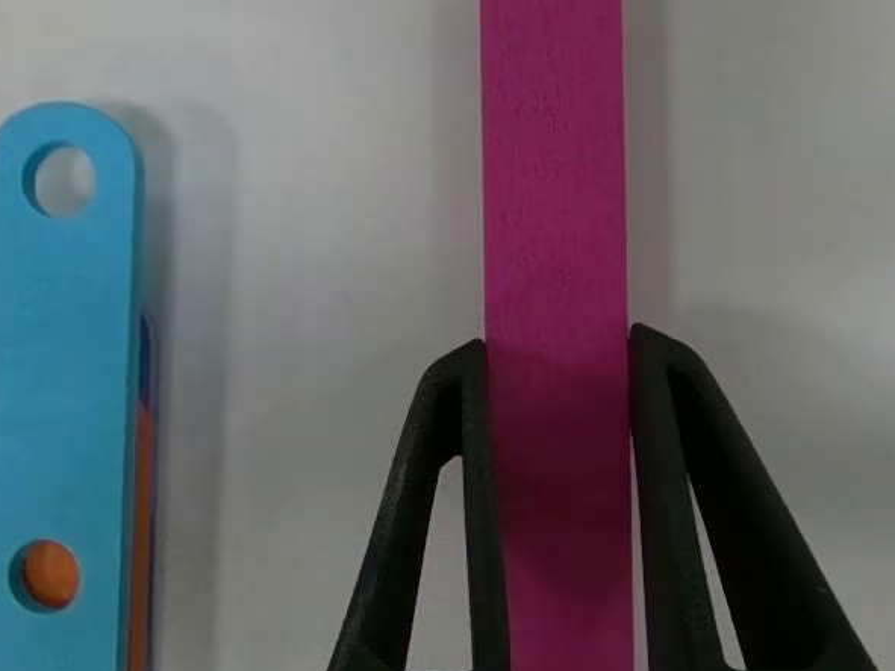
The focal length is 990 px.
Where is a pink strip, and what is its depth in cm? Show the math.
Pixel: (556, 235)
Edge pixels: (487, 351), (627, 348)
Size in pixels = sqrt((627 - 487)^2 + (351 - 348)^2) = 140 px
Actual size: about 1.7 cm
Depth = focal length * actual size / size in pixels = 990 * 1.7 / 140 = 12.0 cm
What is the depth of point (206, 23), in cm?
13.4
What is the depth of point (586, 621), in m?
0.12
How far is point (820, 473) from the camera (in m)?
0.13
